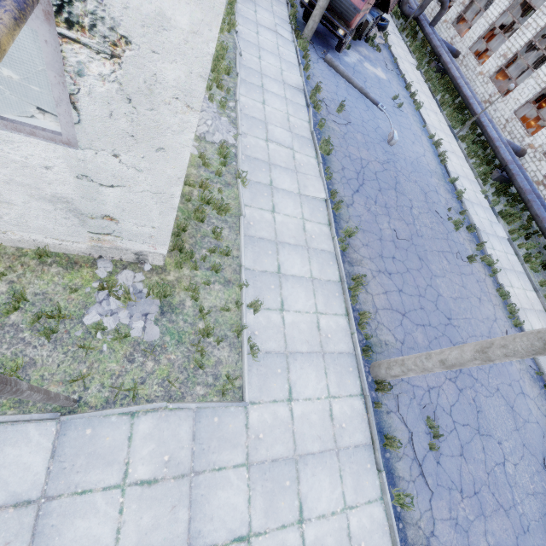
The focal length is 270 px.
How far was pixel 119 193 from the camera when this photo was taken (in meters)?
3.88

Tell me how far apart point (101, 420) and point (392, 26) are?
109 ft

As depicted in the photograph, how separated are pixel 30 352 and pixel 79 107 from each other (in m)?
3.83

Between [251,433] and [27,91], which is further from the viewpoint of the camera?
[251,433]

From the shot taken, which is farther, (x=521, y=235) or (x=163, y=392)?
(x=521, y=235)

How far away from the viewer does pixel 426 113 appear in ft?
58.1

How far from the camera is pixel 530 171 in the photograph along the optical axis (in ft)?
64.0

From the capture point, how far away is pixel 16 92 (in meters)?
6.01

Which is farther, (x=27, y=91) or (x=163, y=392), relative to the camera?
(x=163, y=392)

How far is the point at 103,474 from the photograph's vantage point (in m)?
4.11

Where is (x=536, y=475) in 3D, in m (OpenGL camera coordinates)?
(7.71, -5.94, -8.00)

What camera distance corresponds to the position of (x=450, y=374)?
8.27 m

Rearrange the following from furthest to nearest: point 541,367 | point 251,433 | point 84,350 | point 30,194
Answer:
1. point 541,367
2. point 251,433
3. point 84,350
4. point 30,194

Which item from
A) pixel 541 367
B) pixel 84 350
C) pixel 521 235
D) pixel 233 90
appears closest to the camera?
pixel 84 350

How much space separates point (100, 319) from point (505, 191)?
2231 cm

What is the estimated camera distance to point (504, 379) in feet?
30.6

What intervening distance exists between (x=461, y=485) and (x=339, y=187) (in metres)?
9.25

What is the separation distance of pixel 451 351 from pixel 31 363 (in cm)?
734

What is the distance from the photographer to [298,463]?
5.34 meters

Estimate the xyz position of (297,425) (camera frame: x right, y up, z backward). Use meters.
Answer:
(0.50, -3.15, -5.65)

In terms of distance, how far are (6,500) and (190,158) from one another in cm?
738

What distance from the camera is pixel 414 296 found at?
29.9 feet

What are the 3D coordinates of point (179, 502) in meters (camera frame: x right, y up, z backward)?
(-1.49, -3.65, -4.34)
